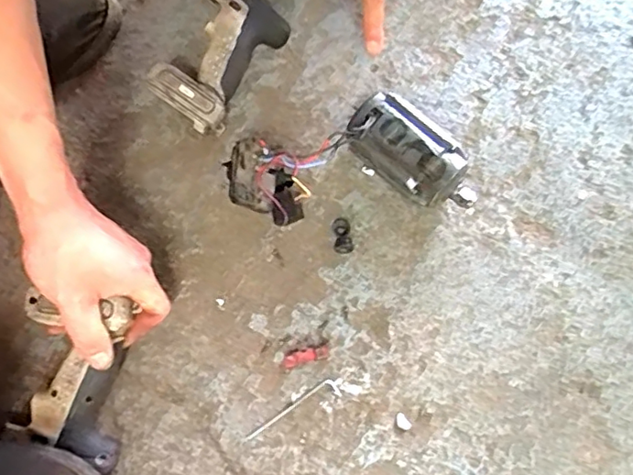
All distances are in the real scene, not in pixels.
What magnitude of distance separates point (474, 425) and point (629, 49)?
0.456 meters

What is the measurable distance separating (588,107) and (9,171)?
553 mm

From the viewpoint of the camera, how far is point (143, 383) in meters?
0.507

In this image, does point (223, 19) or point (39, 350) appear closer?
point (39, 350)

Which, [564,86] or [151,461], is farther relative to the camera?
[564,86]

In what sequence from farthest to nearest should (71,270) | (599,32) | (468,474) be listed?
(599,32), (468,474), (71,270)

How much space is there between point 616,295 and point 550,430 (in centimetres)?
14.8

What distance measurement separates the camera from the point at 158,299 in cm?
48.1

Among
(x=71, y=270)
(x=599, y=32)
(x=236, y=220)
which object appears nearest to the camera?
(x=71, y=270)

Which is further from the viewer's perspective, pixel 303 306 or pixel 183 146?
pixel 183 146

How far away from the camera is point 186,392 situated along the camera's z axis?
507mm

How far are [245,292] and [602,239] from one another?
35.6cm

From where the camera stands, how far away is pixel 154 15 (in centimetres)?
63.7

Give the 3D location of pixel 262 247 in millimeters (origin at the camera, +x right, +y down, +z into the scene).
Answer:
(-52, 9, 549)

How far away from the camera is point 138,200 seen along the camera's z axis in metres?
0.563

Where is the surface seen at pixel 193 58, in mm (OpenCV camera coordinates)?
(-131, -193, 616)

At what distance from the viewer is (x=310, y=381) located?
20.03 inches

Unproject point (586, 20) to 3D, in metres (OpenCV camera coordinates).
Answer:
(0.312, -0.250, 0.639)

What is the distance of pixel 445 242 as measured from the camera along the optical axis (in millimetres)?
553

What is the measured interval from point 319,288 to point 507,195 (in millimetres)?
215

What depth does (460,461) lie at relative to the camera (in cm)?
48.7

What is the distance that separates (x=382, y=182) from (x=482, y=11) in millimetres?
252

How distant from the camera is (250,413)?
503 mm
